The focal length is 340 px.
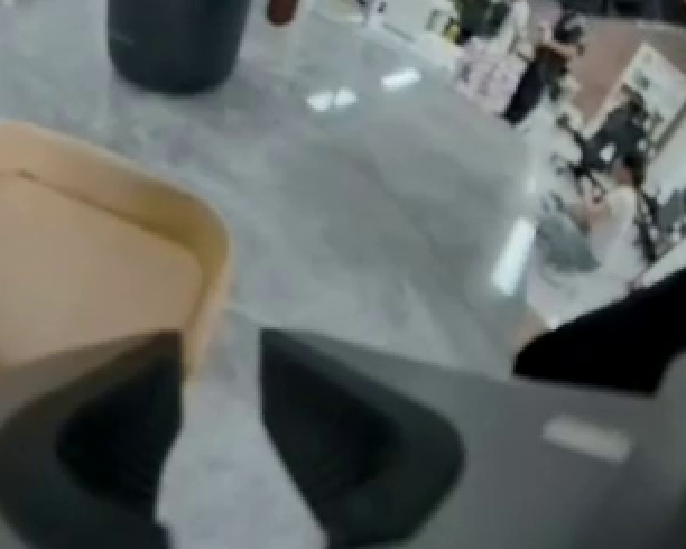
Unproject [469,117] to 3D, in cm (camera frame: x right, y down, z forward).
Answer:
(20.0, -21.7, 48.5)

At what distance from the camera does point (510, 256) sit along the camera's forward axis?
32.8 cm

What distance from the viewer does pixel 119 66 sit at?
0.670 ft

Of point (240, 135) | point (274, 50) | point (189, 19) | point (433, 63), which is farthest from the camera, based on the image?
point (433, 63)

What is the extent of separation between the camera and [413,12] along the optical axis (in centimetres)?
156.5

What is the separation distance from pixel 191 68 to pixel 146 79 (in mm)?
41

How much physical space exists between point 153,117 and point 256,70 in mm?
158

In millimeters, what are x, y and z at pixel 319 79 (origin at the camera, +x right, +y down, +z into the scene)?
(-16, -230, 366)

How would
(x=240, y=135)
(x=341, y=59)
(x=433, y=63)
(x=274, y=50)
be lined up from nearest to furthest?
(x=240, y=135), (x=274, y=50), (x=341, y=59), (x=433, y=63)

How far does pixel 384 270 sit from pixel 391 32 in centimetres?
194.9

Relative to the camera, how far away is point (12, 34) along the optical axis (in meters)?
0.181

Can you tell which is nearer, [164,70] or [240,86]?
[164,70]

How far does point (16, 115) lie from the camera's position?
0.156 metres

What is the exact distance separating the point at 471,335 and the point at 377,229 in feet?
0.331

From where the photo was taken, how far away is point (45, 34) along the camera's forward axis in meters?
0.205

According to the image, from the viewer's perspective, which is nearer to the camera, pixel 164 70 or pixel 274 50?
pixel 164 70

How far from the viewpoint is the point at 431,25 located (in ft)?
5.726

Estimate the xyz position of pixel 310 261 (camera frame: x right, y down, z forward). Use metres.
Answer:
(-0.020, -0.008, 0.224)

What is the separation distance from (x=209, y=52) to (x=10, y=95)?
0.184m

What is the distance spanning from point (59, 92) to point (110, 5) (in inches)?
3.60

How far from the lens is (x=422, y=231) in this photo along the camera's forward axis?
29.0 centimetres

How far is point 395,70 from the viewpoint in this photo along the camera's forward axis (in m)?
0.482

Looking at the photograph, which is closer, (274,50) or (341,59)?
(274,50)
